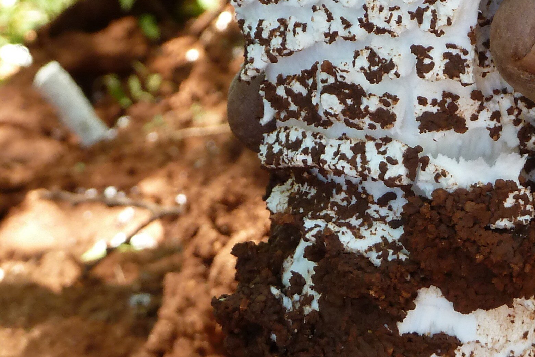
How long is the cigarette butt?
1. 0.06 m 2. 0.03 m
2. 0.03 m
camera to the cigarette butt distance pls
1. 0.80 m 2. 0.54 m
2. 0.54 m
